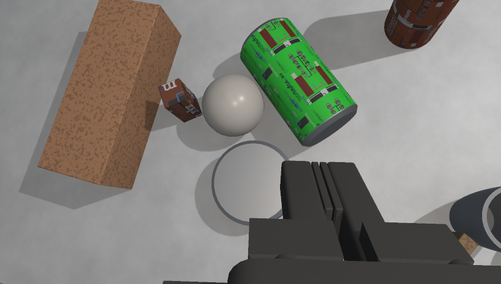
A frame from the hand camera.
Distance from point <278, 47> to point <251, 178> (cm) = 12.9
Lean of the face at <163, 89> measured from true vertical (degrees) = 90
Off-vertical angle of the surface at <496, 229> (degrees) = 9
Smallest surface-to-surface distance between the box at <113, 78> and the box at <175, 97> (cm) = 2.2
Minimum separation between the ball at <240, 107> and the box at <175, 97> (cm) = 1.0
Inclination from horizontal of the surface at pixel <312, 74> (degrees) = 19
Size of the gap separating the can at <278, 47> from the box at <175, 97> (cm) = 6.5
